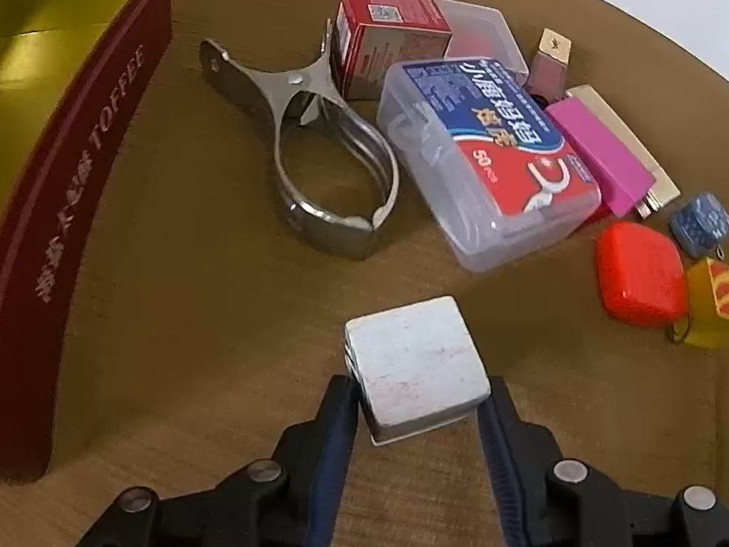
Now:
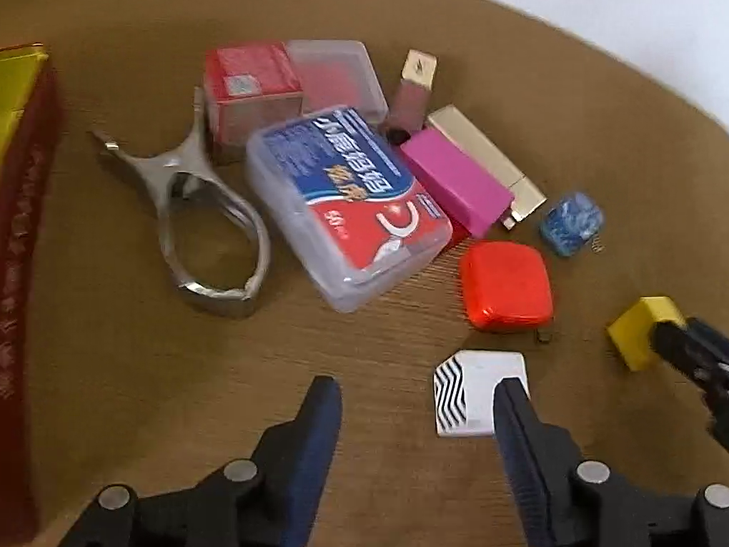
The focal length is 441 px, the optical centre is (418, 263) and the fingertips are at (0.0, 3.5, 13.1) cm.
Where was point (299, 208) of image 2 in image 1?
[442, 143]
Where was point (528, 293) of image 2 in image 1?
[664, 283]
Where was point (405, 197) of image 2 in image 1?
[556, 154]
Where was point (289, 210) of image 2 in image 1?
[428, 145]
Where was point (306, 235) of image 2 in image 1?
[445, 175]
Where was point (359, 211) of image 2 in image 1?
[509, 156]
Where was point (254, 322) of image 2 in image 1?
[367, 268]
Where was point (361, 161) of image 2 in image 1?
[509, 110]
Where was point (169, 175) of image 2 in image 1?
[290, 93]
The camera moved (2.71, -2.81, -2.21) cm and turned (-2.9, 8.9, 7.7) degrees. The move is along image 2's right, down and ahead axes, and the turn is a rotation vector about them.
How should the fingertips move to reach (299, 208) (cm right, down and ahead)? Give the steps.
Match in image 1: (442, 143)
Lens distortion: small
Without the rotation = (442, 143) rotated by (2.9, -8.9, -7.7) degrees = (355, 120)
Parallax in y = 120 - 208 = -88 px
Pixels from centre = 120 - 263 = -143 px
Depth = (focal length * move down - pixels from centre * move ahead) / parallax = (441 * (-2.81) - (-143) * (-2.21)) / (-88) = (-1239.21 - 316.03) / (-88) = -1555.24 / (-88) = 17.7 cm
Right of the camera: about -5.0 cm
Down from the camera: about -2.3 cm
From the fingertips = (right, down, depth) - fingertips = (-5.0, -2.3, 17.7) - (0.0, 3.5, 13.1) = (-5.0, -5.8, 4.6) cm
Between the fingers? no
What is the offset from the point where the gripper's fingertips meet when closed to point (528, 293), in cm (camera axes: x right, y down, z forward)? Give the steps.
Match in image 1: (664, 283)
Lens distortion: large, but it has little effect on this depth
Without the rotation = (664, 283) rotated by (2.9, -8.9, -7.7) degrees = (580, 234)
Parallax in y = 234 - 293 = -59 px
Pixels from centre = 234 - 263 = -29 px
Depth = (focal length * move down - pixels from centre * move ahead) / parallax = (441 * (-2.81) - (-29) * (-2.21)) / (-59) = (-1239.21 - 64.09) / (-59) = -1303.3 / (-59) = 22.1 cm
Right of the camera = (x - centre x) * depth / focal length = (528 - 418) * 22.1 / 441 = 5.5 cm
Down from the camera = (y - centre y) * depth / focal length = (293 - 263) * 22.1 / 441 = 1.5 cm
From the fingertips = (right, down, depth) - fingertips = (5.5, 1.5, 22.1) - (0.0, 3.5, 13.1) = (5.5, -2.0, 9.0) cm
Between the fingers? no
